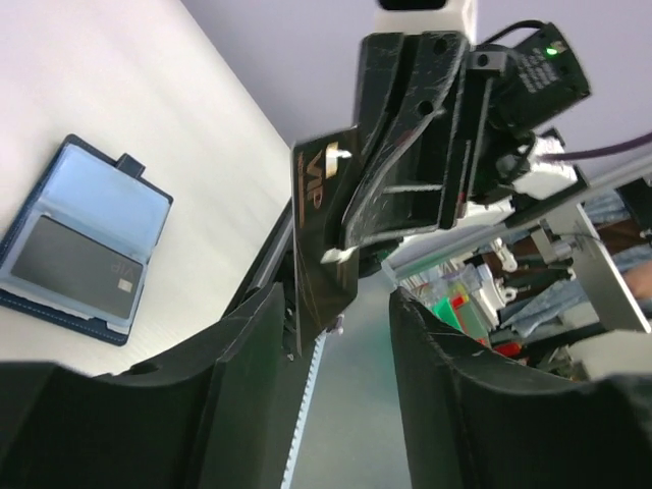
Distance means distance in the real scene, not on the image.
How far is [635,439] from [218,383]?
61mm

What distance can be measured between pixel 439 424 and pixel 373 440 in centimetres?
51.9

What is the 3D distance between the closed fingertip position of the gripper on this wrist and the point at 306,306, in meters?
0.016

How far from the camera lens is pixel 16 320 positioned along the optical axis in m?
0.258

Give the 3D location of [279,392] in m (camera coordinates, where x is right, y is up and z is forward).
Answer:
(-0.055, -0.158, 0.426)

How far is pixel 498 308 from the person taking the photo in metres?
1.423

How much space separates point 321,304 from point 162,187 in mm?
318

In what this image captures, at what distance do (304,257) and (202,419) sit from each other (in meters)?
0.092

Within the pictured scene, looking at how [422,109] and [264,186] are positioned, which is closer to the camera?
[422,109]

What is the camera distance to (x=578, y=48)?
0.621 meters

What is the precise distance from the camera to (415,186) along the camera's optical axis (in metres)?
0.203

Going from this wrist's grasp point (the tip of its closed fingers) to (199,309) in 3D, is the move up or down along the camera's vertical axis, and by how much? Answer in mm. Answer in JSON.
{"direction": "down", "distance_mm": 44}

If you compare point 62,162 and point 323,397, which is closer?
point 62,162

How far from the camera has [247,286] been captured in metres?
0.468

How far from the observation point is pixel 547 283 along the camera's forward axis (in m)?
1.415

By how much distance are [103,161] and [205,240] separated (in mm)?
132

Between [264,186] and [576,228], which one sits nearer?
[264,186]

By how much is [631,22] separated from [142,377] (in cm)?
80.0

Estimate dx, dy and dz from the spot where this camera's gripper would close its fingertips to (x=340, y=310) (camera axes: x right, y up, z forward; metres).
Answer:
(0.003, -0.010, 0.030)

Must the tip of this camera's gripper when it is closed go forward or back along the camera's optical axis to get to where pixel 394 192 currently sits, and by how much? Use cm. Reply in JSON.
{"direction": "forward", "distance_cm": 4.5}

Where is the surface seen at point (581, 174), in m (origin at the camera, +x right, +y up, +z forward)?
(0.311, 0.088, 0.490)

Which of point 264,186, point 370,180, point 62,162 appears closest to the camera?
point 370,180

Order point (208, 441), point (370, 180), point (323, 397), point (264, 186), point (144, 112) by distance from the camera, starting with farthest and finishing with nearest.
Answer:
point (264, 186), point (323, 397), point (144, 112), point (370, 180), point (208, 441)

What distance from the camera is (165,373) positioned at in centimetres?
6.8

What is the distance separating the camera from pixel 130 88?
0.442 meters

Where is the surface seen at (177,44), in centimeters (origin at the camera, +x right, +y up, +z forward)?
(-21.9, 28.7, 56.3)

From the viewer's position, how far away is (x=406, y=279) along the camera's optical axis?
0.906 meters
